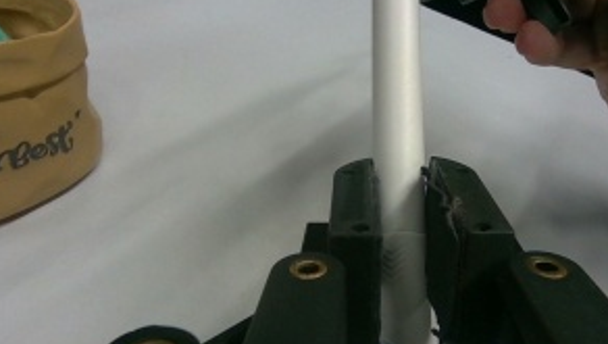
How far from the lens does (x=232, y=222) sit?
22.6cm

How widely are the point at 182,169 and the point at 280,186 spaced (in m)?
0.052

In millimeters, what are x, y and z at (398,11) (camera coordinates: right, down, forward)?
(21, -35, 99)

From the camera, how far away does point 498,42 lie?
48.1cm

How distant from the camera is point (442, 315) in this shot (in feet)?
0.248

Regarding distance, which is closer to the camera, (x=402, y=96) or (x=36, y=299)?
(x=402, y=96)

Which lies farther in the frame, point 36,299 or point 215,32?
point 215,32

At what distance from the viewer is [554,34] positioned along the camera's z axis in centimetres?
16.9

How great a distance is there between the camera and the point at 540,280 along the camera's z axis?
6.3 centimetres

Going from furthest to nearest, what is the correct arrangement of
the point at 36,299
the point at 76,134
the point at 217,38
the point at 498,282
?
the point at 217,38 > the point at 76,134 > the point at 36,299 > the point at 498,282

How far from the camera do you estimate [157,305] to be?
18.6 cm

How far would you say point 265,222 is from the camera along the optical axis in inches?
9.02

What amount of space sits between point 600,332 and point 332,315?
35 mm

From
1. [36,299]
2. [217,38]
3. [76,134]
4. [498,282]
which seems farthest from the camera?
[217,38]

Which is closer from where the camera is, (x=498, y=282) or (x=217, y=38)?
(x=498, y=282)

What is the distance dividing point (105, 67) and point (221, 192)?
135mm

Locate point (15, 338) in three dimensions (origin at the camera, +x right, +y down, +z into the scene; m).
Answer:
(-0.100, 0.059, 0.169)

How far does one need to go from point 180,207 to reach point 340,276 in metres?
0.173

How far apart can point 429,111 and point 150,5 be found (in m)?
0.246

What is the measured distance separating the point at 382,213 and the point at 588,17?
0.526 feet

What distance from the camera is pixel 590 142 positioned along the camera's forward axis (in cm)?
34.9

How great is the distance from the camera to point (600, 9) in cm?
18.0

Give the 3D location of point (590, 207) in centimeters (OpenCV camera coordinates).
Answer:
(19.2, 2.4, 28.2)
